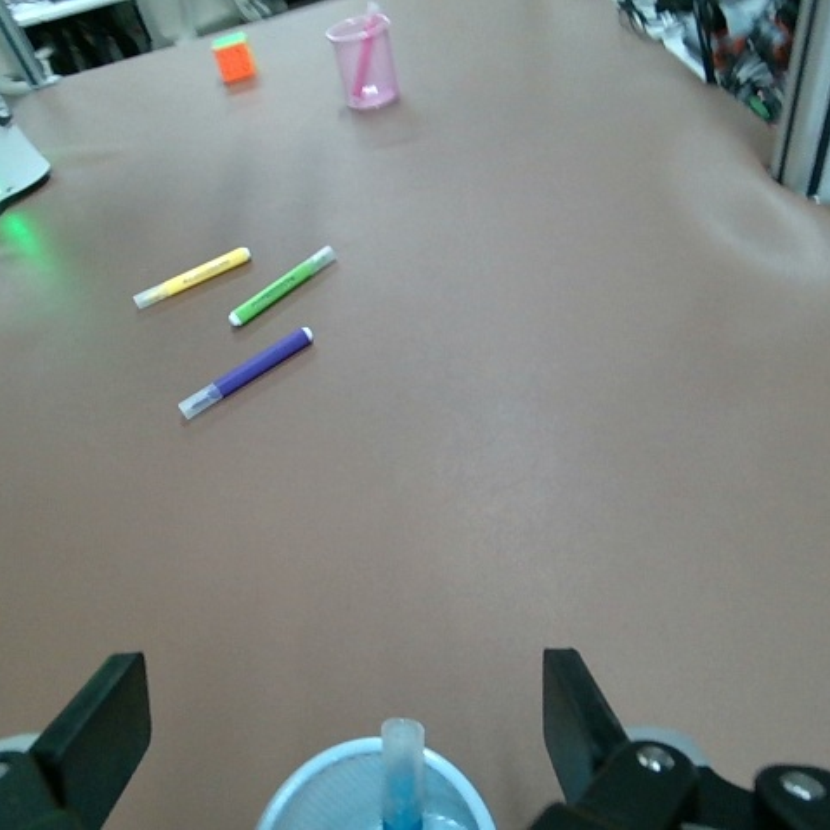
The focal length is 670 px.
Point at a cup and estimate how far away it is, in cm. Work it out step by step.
Location: (361, 40)
Opposite edges: (338, 69), (392, 55)
Size in the image = √((392 - 338)² + (69 - 55)²) = 56 px
Real size ≈ 7.8 cm
Distance from the camera = focal length · real size / size in the image = 670 · 7.8 / 56 = 93.3 cm
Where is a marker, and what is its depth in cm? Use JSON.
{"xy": [323, 257], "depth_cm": 68.0}
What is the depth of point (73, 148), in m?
1.151
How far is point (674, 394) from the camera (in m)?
0.466
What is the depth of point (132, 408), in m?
0.591
